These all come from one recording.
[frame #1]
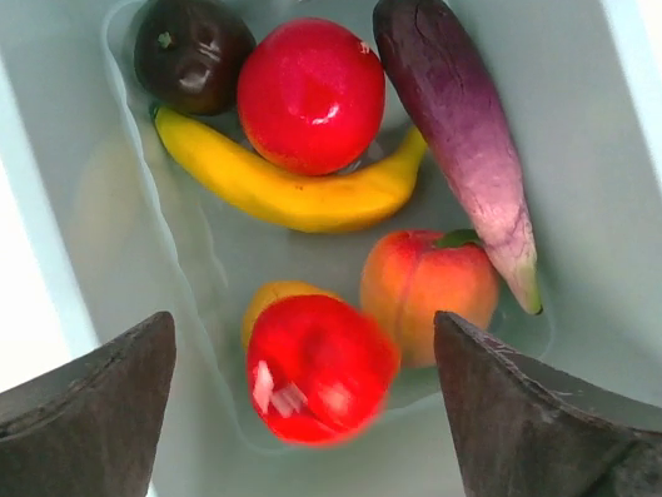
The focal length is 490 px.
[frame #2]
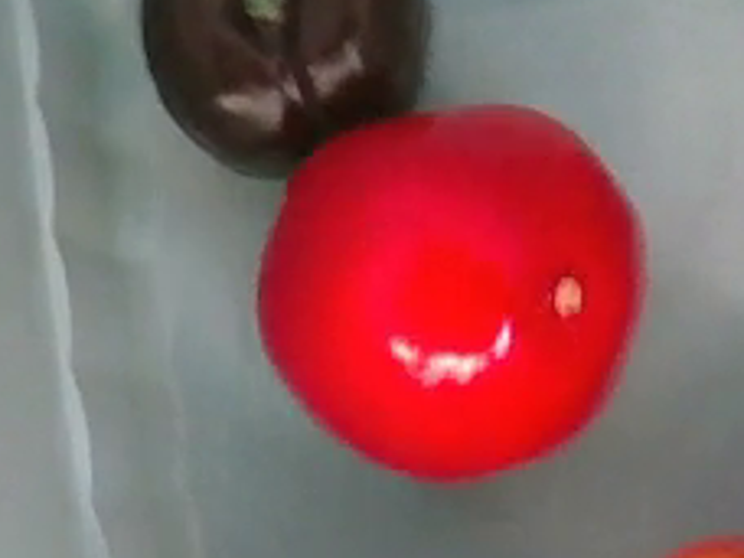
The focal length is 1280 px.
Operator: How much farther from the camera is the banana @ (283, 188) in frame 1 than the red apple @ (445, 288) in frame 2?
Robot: 1.5 inches
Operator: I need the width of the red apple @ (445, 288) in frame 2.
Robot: Approx. 3.0 inches
